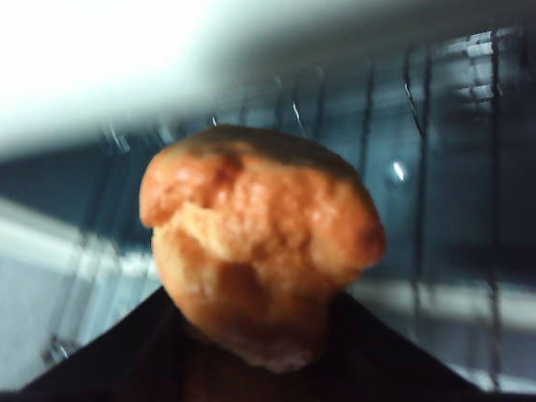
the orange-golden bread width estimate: 4.6cm
